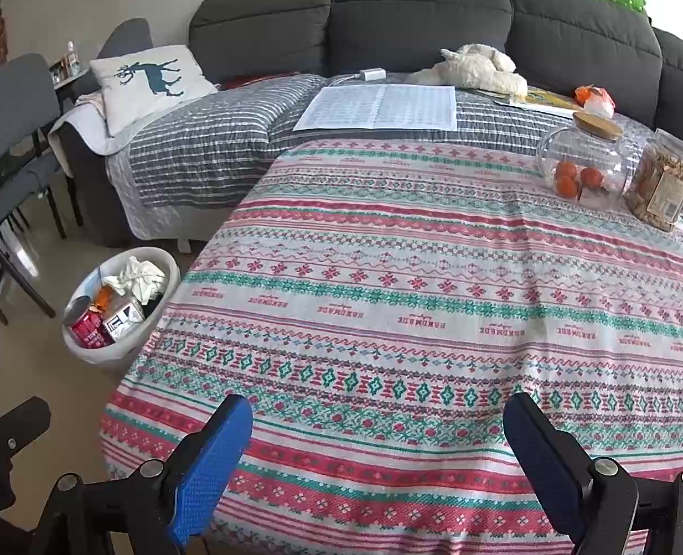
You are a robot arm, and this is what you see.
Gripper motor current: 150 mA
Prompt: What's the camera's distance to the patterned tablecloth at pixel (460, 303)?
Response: 0.293 m.

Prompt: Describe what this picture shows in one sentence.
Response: A gripper is held over a table with a striped, patterned cloth in a living room, with a grey sofa behind it and a filled bin on the floor to the left.

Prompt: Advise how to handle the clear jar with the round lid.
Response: Grip it gently and keep it upright.

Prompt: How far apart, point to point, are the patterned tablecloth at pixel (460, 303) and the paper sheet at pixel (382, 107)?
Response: 0.464 m.

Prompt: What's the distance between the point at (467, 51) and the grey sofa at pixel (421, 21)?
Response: 0.200 m.

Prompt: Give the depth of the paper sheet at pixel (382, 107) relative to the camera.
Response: 0.595 m.

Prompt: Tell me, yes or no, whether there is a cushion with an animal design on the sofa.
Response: Yes, a pale cushion with a dark antlered animal on it is on the sofa.

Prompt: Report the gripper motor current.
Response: 150 mA

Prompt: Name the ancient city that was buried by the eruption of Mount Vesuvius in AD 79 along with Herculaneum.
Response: The city was Pompeii.

